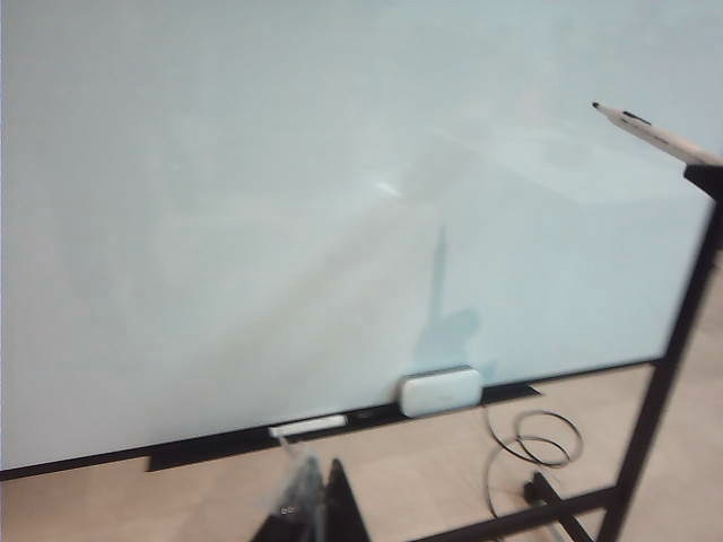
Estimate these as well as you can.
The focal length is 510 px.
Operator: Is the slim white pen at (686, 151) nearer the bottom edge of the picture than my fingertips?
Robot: No
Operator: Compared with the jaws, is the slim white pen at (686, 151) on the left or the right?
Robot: Right
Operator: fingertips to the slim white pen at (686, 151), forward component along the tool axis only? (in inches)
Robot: 14.1 inches
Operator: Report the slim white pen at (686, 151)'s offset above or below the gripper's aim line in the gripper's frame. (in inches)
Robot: Down: 1.6 inches
